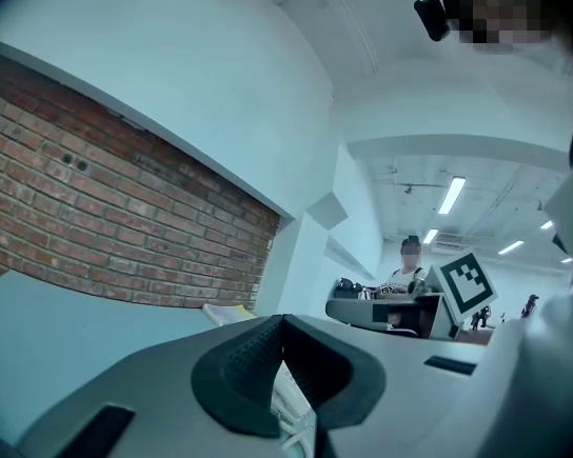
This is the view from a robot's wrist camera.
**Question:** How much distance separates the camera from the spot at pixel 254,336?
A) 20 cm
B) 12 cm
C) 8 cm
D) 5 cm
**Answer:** C

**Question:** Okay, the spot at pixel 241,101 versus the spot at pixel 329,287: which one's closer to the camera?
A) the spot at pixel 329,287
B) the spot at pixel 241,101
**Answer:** B

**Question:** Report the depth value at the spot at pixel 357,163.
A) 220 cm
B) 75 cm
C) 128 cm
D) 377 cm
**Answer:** A

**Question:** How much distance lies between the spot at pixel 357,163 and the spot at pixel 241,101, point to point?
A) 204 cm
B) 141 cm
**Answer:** A

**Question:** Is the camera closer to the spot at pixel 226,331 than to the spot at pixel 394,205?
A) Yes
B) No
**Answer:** A

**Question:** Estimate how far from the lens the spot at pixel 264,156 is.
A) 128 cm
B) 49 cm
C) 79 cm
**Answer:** C

